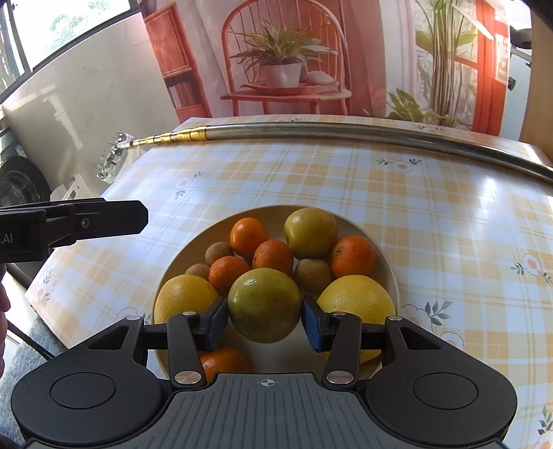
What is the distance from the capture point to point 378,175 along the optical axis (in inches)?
12.03

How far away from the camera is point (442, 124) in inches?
22.61

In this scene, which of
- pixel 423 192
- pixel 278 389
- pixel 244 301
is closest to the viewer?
pixel 278 389

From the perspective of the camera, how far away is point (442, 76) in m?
0.478

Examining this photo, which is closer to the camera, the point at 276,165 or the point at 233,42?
the point at 276,165

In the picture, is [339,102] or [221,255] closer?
[221,255]

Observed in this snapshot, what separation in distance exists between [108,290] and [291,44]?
30.82 inches

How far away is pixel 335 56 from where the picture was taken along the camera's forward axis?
0.594m

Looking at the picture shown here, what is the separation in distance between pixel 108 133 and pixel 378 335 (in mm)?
1473

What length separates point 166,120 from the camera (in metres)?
1.187

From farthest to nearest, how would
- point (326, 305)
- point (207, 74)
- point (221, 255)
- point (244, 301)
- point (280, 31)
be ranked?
point (207, 74) > point (280, 31) > point (221, 255) > point (326, 305) > point (244, 301)

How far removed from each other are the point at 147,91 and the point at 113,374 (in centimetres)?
138.9

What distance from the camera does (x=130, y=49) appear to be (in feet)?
2.815

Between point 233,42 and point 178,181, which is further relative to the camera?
point 233,42

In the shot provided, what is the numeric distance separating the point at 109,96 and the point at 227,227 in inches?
49.94

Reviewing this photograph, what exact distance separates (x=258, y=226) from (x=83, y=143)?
137.6 cm

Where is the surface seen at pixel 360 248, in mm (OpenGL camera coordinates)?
(72, -5, -190)

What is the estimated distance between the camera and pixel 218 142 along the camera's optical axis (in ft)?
1.505

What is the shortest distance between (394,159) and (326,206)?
14.5 cm

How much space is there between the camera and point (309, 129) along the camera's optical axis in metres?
0.383

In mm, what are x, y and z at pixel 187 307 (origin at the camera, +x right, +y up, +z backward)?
(-53, -45, -167)

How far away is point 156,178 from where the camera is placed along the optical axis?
1.362 feet

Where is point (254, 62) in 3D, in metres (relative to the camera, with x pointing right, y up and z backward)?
(-0.036, 0.589, -0.703)
